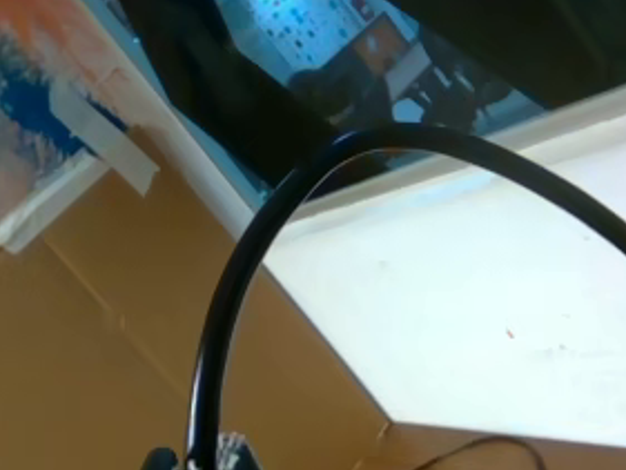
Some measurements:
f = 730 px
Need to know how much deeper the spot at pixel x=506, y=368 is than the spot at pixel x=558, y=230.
Approximately 180 mm
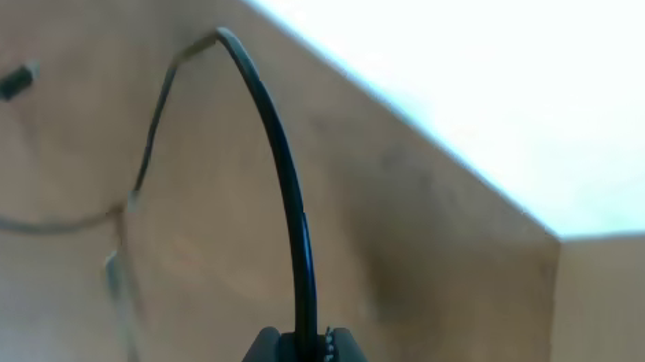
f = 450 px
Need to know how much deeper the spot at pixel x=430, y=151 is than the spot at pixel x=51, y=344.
Approximately 376 mm
